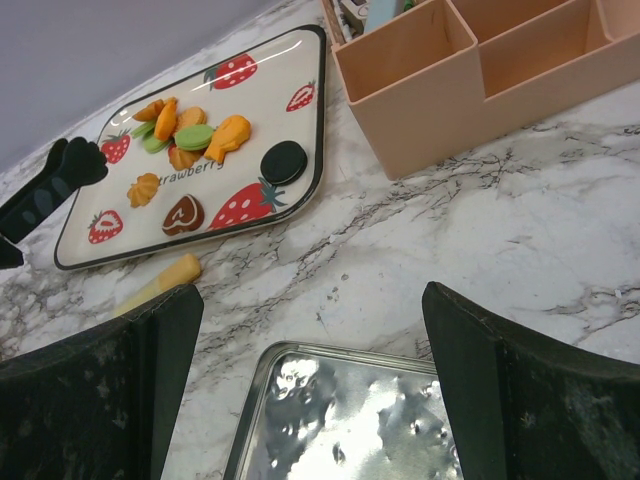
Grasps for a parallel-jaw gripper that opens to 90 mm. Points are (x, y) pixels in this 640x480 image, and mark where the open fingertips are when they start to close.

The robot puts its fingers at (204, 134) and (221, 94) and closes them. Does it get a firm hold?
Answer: No

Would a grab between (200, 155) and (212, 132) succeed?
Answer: No

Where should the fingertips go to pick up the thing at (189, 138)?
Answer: [[196, 166], [217, 122]]

